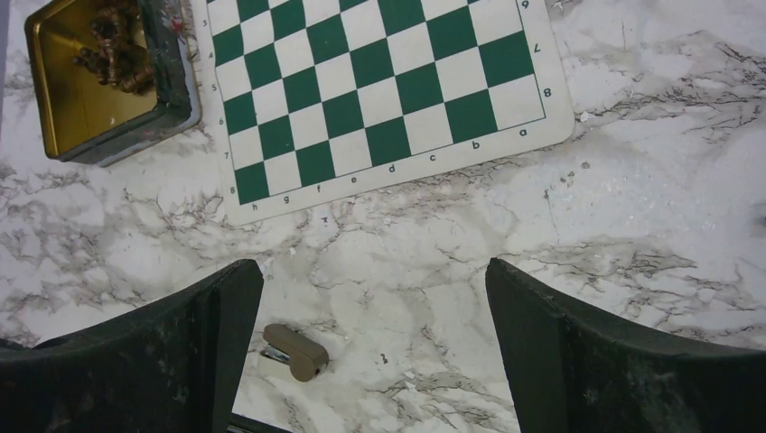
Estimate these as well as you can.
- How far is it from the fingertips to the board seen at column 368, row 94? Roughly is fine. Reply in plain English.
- Distance is 244 millimetres.
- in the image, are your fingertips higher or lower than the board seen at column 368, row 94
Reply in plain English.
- The fingertips are lower in the image.
